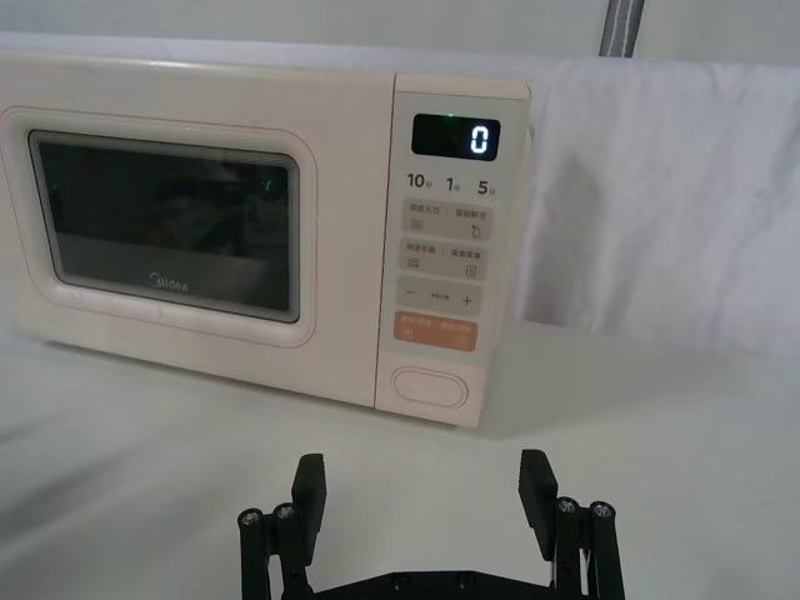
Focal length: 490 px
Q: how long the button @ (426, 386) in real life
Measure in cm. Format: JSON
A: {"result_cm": 5.7}
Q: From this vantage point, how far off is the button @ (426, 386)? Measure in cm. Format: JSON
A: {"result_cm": 36.1}
